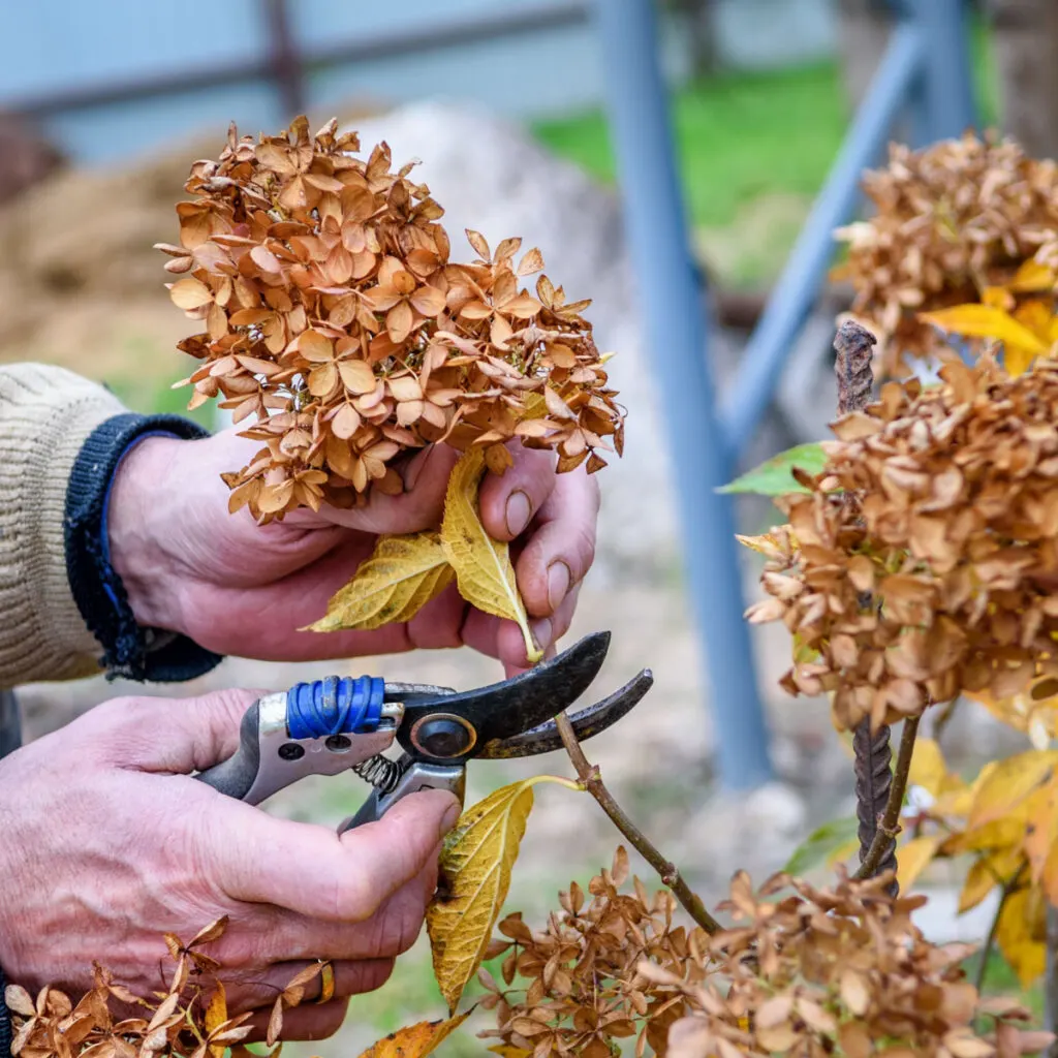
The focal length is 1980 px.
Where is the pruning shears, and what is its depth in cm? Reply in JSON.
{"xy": [414, 727], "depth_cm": 60.5}
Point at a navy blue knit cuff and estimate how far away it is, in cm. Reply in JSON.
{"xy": [95, 561], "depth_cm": 76.6}
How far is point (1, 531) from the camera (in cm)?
75.8
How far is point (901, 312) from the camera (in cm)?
80.3
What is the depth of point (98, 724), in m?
0.64
